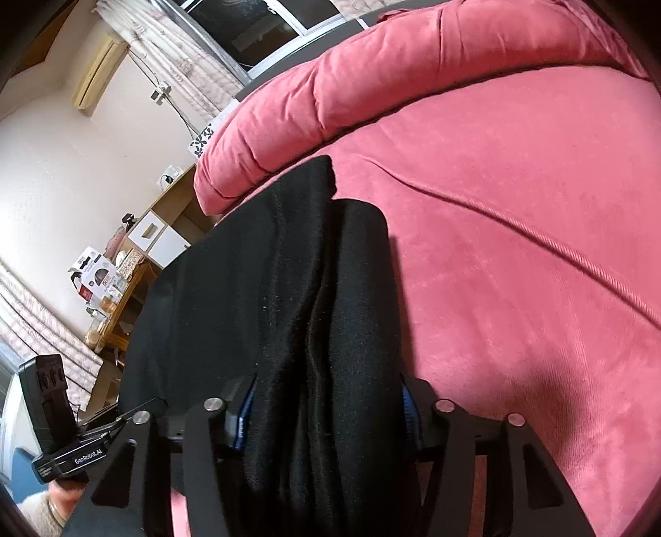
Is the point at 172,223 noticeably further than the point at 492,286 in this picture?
Yes

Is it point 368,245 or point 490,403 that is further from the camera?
point 368,245

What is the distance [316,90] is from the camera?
0.374 meters

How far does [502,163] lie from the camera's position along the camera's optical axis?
0.501 feet

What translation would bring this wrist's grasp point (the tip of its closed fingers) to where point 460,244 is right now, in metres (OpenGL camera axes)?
(0.080, 0.063, -0.011)

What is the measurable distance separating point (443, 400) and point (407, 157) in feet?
0.819

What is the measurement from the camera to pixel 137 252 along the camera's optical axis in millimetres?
1086

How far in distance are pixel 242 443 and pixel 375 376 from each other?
52 mm

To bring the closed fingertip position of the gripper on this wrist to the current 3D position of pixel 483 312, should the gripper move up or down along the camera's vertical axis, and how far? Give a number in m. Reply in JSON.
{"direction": "up", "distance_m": 0.024}

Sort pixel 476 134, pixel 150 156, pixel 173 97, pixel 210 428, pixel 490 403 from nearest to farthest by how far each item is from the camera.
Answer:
pixel 210 428, pixel 490 403, pixel 476 134, pixel 173 97, pixel 150 156

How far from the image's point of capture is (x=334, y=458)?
0.072 meters

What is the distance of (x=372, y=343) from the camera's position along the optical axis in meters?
0.098

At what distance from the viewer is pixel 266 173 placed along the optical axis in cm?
53.7

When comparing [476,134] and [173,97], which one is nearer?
[476,134]

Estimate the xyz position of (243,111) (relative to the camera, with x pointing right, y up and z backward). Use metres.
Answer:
(-0.199, 0.411, -0.464)

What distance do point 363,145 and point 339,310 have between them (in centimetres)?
32.6

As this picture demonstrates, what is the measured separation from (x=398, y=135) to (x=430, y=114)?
0.071m

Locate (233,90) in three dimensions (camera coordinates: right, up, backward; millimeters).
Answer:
(-633, 1310, -1223)

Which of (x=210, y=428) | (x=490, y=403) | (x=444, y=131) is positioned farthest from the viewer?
(x=444, y=131)

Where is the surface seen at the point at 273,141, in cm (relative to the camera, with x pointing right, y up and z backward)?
(-11.3, 30.0, -45.3)

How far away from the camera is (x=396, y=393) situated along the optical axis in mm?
85

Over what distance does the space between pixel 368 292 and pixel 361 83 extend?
0.431m

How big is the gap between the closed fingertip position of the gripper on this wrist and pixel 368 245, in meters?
0.061

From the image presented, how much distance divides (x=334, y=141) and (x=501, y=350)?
18.66 inches

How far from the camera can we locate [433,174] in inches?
7.71

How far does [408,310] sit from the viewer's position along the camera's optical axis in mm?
139

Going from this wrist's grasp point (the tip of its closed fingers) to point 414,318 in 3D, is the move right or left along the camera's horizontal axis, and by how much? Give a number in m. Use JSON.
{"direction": "right", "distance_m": 0.046}
